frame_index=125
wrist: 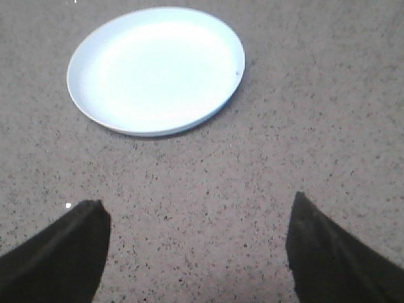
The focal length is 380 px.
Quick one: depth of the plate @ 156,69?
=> around 412mm
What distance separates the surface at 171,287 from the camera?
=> around 283mm
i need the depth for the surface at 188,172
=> around 337mm
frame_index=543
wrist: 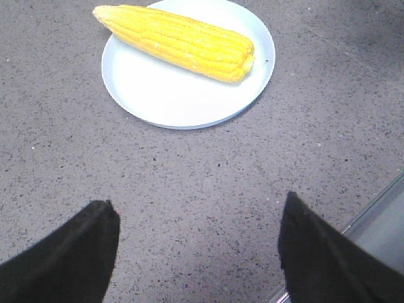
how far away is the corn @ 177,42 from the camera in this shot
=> around 375mm
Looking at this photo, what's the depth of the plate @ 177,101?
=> around 389mm
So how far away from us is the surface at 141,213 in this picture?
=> around 335mm
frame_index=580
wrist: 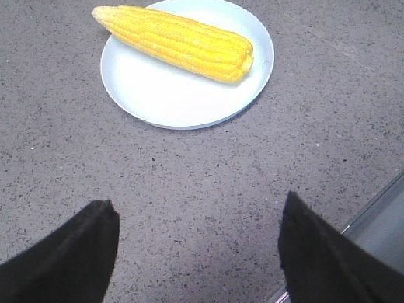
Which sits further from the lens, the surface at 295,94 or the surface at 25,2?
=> the surface at 25,2
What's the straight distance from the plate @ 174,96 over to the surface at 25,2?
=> around 263mm
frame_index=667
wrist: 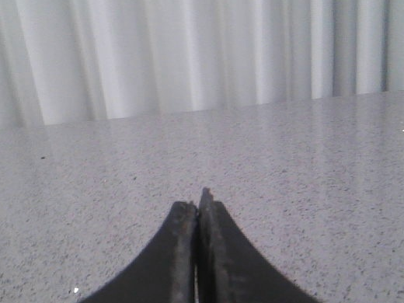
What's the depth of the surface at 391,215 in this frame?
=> around 325mm
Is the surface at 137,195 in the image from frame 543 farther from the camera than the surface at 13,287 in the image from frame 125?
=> yes
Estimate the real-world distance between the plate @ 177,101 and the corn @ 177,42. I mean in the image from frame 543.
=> around 58mm
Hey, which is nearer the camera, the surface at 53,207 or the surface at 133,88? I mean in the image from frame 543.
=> the surface at 53,207
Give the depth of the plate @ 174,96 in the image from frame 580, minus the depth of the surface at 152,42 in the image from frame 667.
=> -332mm
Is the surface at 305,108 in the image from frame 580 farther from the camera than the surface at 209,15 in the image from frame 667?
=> no
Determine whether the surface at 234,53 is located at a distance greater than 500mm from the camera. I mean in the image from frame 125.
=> no
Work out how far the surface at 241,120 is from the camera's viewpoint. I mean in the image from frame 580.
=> around 378mm
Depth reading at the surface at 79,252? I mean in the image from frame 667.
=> around 319mm
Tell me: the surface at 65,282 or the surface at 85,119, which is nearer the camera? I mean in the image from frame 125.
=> the surface at 65,282
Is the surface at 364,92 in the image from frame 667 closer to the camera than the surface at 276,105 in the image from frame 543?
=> no
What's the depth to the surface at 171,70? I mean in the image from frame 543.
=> around 410mm
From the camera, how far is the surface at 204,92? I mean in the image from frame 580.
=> around 393mm
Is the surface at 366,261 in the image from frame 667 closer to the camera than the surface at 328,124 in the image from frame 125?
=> yes
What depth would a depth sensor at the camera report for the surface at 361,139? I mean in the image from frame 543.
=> around 358mm
